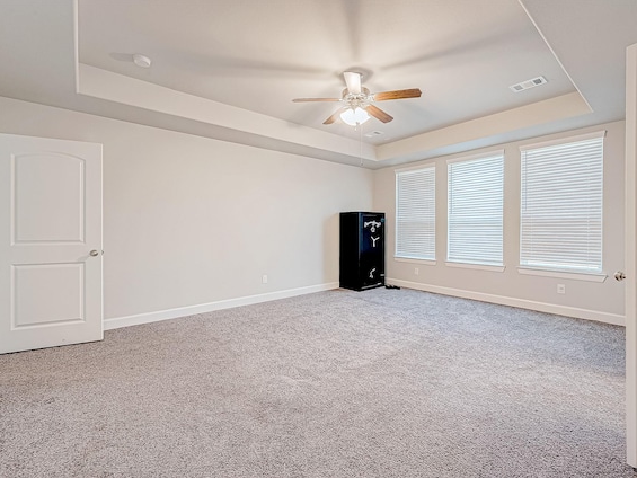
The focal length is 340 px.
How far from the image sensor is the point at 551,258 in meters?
4.51

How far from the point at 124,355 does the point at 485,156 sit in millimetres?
5221

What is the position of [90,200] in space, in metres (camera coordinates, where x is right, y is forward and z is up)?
(-2.24, 3.39, 0.38)

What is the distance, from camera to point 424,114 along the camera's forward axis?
4454 millimetres

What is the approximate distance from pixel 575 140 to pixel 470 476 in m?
4.35

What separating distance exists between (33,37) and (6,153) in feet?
4.21

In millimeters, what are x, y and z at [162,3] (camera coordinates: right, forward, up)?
(-1059, 2342, 1602)

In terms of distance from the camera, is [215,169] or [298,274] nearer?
[215,169]

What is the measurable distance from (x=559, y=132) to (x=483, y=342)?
296 centimetres

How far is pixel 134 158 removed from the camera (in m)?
4.04

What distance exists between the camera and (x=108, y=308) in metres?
3.88

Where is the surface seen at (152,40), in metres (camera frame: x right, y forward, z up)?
(-1.34, 2.79, 1.61)

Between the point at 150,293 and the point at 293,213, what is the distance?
95.7 inches

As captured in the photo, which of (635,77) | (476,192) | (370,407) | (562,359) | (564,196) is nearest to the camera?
(635,77)

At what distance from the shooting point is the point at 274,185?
536 cm

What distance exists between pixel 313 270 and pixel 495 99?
11.8ft

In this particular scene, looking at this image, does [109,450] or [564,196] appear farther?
[564,196]

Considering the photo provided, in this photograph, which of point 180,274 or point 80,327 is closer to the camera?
point 80,327

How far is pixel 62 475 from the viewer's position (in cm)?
156

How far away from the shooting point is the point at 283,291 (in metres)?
5.48

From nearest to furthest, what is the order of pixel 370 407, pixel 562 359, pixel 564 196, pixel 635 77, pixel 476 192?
1. pixel 635 77
2. pixel 370 407
3. pixel 562 359
4. pixel 564 196
5. pixel 476 192

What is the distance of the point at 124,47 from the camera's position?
2.90 metres

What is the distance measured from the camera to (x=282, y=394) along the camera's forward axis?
232 centimetres
